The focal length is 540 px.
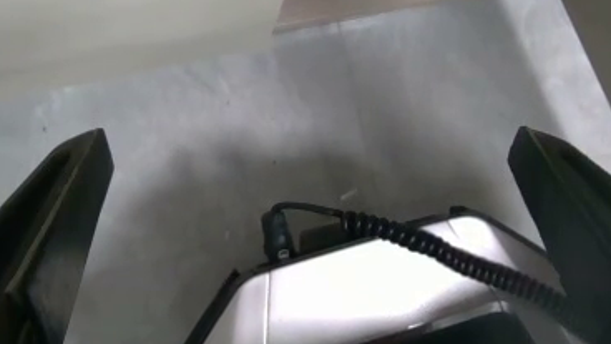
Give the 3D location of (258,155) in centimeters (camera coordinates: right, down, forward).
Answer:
(-6.2, -2.2, 70.5)

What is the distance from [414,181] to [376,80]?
0.148 m

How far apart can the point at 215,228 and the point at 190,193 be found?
0.056 metres

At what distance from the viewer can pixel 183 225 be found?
69.2cm

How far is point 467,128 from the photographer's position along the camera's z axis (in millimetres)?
761

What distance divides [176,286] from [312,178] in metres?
0.229

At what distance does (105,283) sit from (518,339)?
0.487m

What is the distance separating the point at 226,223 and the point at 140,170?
0.427 feet

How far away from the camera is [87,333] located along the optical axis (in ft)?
2.241

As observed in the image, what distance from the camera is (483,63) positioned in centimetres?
76.4

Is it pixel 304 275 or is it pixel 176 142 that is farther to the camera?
pixel 176 142

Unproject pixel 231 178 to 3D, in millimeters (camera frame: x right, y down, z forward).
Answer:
(-96, 8, 700)

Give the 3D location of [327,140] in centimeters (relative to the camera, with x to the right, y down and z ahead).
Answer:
(2.9, -4.2, 72.3)

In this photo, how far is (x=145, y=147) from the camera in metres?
0.673

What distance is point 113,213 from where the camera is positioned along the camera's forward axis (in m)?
0.673

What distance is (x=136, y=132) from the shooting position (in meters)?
0.668

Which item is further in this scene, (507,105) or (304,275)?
(507,105)

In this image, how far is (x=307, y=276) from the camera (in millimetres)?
484

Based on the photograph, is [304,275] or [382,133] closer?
[304,275]

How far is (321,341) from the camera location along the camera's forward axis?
0.502 metres

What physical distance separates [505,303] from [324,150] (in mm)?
296
